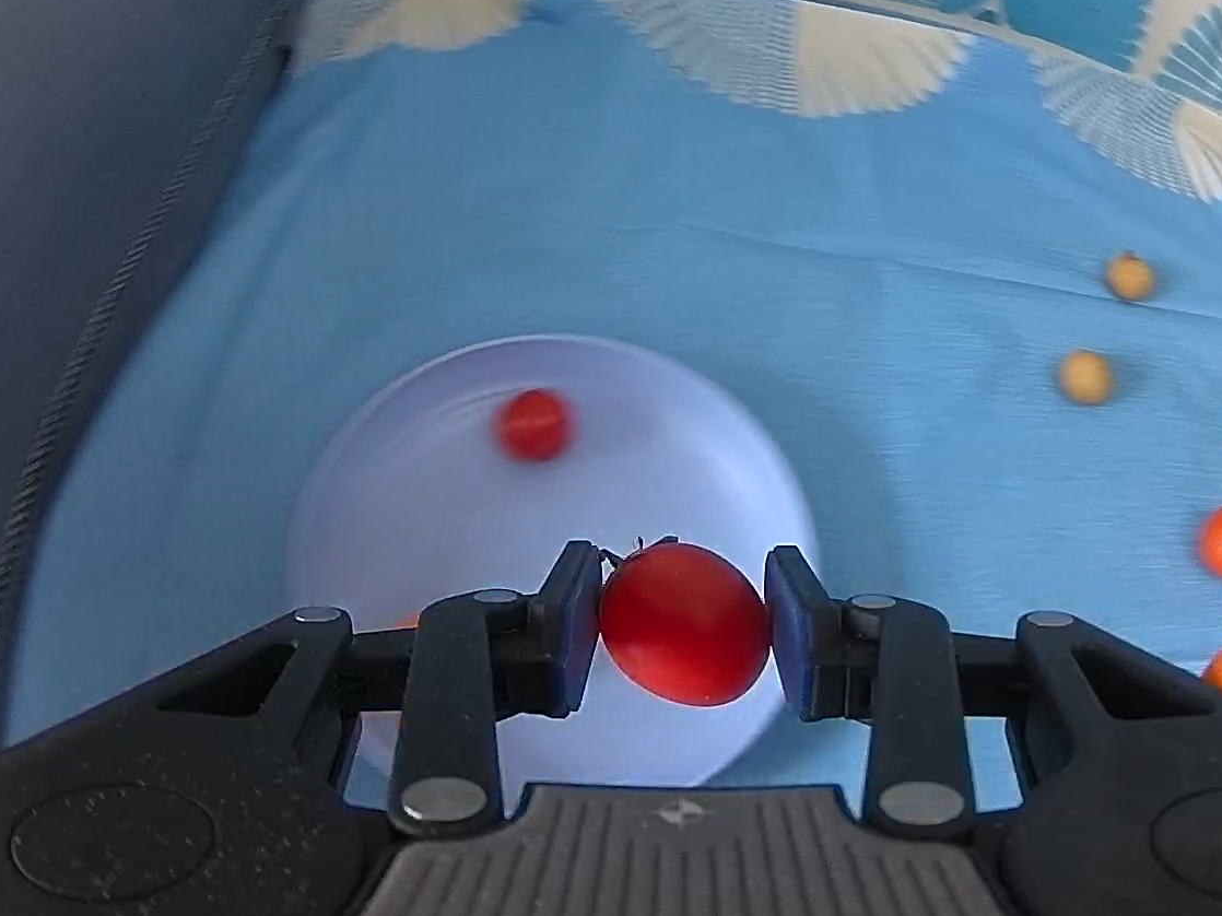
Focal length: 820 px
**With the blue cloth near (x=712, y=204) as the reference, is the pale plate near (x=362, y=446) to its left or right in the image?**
Left

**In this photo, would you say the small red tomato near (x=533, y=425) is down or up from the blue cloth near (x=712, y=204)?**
Down

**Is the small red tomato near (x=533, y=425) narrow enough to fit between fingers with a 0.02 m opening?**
No

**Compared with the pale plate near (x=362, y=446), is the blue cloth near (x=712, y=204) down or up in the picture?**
Up

